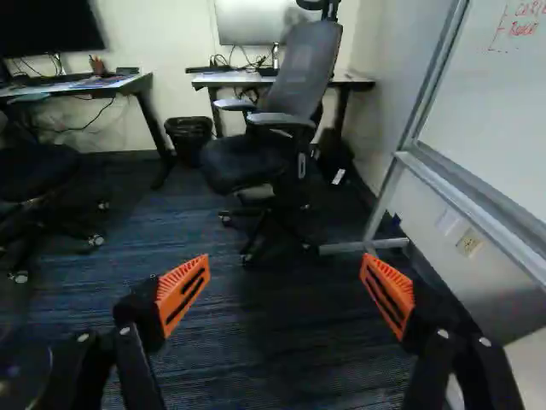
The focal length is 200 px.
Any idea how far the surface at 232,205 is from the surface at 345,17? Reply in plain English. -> About 1.75 m apart.
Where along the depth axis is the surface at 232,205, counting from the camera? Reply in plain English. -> Around 1.55 m.
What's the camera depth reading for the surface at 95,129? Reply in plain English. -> The depth is 1.83 m.
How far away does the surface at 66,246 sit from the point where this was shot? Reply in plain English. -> Somewhere near 1.22 m.
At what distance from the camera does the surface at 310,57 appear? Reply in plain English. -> The depth is 0.77 m.
